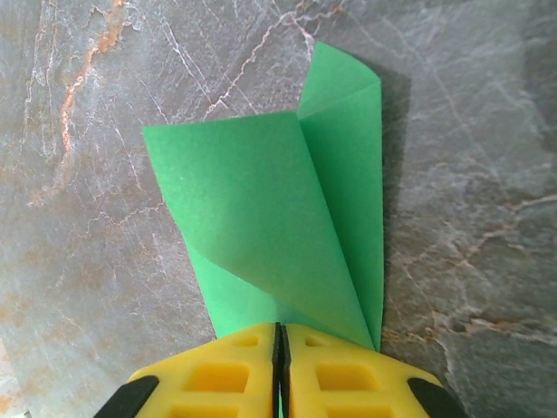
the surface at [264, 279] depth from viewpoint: 74 millimeters
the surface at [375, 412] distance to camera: 57 millimeters
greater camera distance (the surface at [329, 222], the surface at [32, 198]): the surface at [32, 198]
